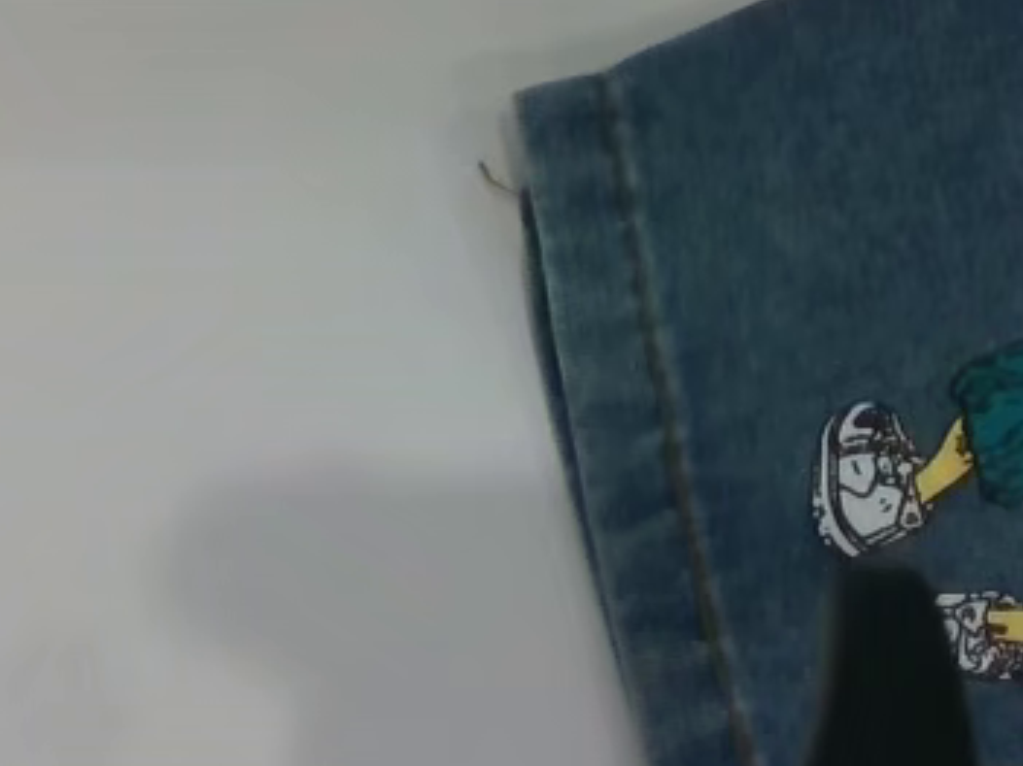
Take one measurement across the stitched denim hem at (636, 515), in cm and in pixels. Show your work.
Actual size ≈ 1.7 cm
Opposite edges: (584, 526), (690, 504)
Apparent size = √((690 − 584)² + (526 − 504)²) = 108 px
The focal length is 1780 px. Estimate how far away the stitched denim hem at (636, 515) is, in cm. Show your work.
Distance from the camera = focal length × actual size ÷ apparent size = 1780 × 1.7 ÷ 108 = 28.0 cm
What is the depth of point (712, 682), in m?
0.28
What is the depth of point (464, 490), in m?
0.29
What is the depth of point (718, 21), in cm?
30.3
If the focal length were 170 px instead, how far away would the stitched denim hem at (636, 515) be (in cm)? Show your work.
Distance from the camera = focal length × actual size ÷ apparent size = 170 × 1.7 ÷ 108 = 2.7 cm
